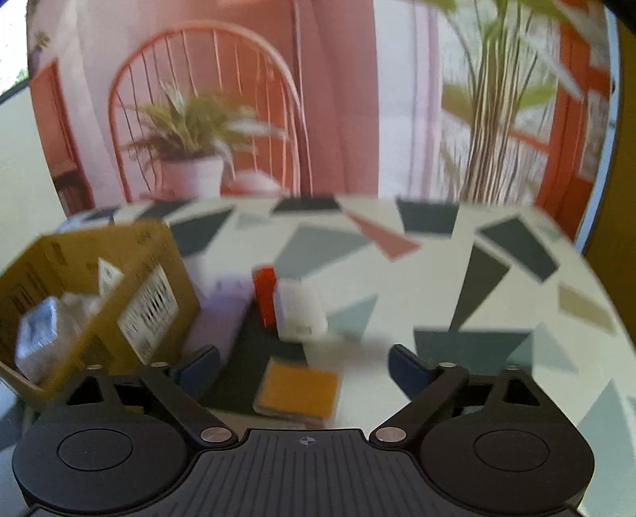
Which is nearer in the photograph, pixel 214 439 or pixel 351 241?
pixel 214 439

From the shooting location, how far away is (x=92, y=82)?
402 millimetres

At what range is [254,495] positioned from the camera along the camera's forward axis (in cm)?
4.0

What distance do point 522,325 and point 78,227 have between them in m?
0.782

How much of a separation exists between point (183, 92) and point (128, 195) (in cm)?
29.1

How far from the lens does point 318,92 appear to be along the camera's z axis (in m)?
0.378

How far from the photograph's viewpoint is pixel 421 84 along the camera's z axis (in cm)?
33.5

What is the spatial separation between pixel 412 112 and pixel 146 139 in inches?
19.00

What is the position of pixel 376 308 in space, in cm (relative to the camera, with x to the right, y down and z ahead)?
(6.7, 2.8, 26.7)

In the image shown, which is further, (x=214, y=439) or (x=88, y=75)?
(x=88, y=75)

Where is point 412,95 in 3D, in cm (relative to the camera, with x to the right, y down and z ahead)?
(15.7, -26.3, 35.1)

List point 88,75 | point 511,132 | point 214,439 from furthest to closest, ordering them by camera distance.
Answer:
point 88,75, point 511,132, point 214,439

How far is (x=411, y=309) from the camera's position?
26.1cm

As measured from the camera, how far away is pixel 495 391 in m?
0.066

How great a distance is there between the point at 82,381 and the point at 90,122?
686mm

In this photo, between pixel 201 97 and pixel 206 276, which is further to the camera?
pixel 201 97

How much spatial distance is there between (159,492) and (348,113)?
0.463 meters

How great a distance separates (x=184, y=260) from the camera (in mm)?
362

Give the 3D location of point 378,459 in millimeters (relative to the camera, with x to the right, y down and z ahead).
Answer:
(15, 36, 49)

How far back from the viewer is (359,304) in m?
0.274

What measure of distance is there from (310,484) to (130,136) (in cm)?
65.0

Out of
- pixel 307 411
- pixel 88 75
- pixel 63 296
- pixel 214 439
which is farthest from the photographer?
pixel 88 75

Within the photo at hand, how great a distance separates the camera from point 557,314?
0.730 feet
